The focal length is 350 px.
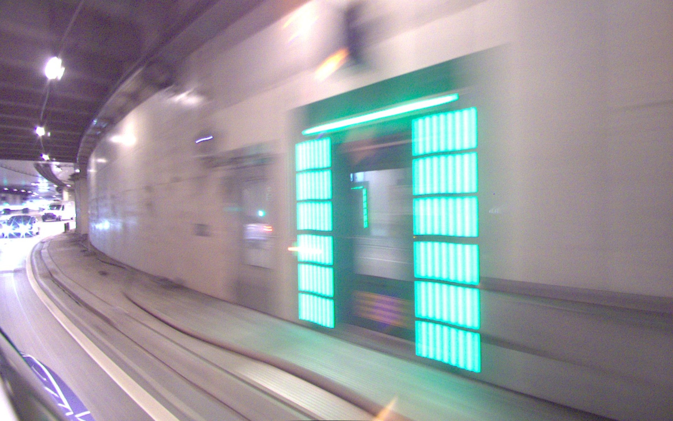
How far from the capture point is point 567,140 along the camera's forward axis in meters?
2.42

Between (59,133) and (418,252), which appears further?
(59,133)

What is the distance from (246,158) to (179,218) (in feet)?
8.86

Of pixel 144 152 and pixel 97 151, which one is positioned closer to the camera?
pixel 144 152

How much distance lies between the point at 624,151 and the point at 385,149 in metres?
2.09

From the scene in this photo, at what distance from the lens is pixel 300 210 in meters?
4.29

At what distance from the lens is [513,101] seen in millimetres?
2628

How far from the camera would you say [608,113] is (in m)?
2.26

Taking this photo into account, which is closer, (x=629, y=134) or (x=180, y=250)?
(x=629, y=134)

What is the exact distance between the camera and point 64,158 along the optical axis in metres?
21.9

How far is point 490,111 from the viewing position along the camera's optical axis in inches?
108

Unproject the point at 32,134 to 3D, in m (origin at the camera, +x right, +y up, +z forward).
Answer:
(-13.81, 3.35, 16.19)

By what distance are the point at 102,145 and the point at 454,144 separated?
43.8 ft

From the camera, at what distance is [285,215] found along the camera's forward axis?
177 inches

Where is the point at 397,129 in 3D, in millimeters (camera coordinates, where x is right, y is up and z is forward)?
(632, 741, 3331)

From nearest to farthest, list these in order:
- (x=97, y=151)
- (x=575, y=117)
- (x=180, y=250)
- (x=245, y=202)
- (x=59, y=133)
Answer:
(x=575, y=117), (x=245, y=202), (x=180, y=250), (x=97, y=151), (x=59, y=133)

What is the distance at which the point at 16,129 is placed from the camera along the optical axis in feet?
46.9

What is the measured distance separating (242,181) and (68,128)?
1494 cm

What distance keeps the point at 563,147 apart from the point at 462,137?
0.72m

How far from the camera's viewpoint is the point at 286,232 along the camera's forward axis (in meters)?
4.46

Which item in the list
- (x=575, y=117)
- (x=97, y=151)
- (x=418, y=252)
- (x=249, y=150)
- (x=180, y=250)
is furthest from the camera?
(x=97, y=151)

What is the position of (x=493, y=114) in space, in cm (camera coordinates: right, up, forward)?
(127, 72, 273)

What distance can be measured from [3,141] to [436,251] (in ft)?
72.9
